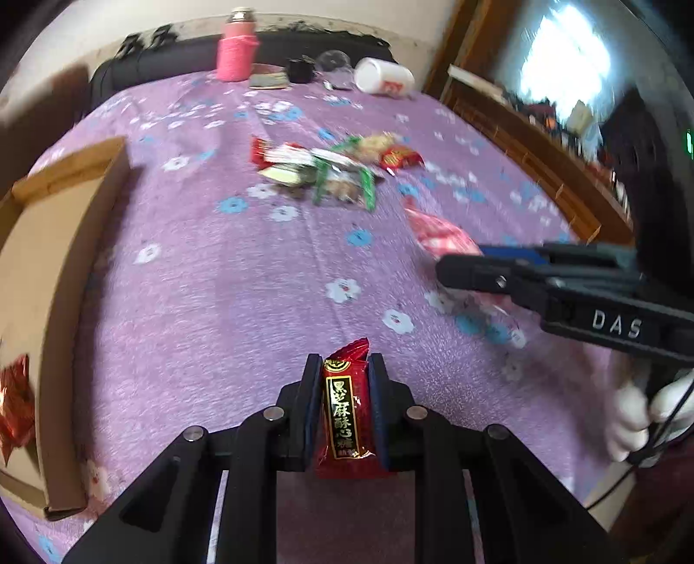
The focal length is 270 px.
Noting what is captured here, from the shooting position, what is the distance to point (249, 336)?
134mm

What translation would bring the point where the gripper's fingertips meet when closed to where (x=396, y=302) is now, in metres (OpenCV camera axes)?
(0.033, -0.028, 0.037)

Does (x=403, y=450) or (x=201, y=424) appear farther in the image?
(x=201, y=424)

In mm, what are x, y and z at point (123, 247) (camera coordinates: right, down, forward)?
(-160, -32, 142)

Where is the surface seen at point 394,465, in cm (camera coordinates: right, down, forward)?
(1.5, 5.1, 6.5)

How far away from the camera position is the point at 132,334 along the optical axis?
0.374 feet

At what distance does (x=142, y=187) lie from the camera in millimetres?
177

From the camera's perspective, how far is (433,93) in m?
1.254

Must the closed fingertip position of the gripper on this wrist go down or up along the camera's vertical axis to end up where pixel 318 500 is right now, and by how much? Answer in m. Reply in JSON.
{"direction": "down", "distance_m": 0.061}

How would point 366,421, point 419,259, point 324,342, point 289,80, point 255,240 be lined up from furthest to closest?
point 289,80 → point 419,259 → point 255,240 → point 324,342 → point 366,421

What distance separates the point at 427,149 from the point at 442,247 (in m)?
0.263

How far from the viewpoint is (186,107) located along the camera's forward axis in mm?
292

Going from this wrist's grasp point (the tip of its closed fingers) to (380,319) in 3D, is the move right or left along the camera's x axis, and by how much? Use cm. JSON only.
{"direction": "right", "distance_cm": 2.2}

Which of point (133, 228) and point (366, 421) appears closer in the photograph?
point (366, 421)

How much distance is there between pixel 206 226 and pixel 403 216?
0.159 meters

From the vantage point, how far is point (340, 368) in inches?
4.46

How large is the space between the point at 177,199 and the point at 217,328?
0.125 meters

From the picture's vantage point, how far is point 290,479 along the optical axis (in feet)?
0.321

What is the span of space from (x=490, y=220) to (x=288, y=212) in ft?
0.708

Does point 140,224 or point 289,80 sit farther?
point 289,80

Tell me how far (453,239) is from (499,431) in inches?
4.17

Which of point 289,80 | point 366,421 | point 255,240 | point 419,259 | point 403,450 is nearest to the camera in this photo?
point 403,450

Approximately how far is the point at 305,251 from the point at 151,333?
0.111 metres

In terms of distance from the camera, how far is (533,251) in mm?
126

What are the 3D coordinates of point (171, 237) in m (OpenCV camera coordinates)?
(-0.122, -0.038, 0.156)

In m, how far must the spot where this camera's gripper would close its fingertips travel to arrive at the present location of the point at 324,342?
0.017

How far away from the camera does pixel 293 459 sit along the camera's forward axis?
64mm
